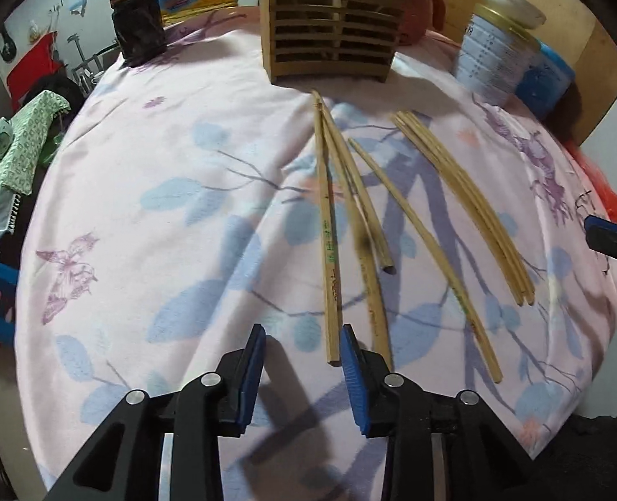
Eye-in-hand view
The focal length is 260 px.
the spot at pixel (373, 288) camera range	14.2 cm
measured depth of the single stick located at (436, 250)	15.7 cm
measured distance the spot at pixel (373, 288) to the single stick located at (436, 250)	5.5 cm
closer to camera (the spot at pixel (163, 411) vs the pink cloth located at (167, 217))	the spot at pixel (163, 411)
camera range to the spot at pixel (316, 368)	12.0 cm
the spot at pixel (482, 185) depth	19.6 cm
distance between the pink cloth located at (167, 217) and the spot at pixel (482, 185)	26.0 cm
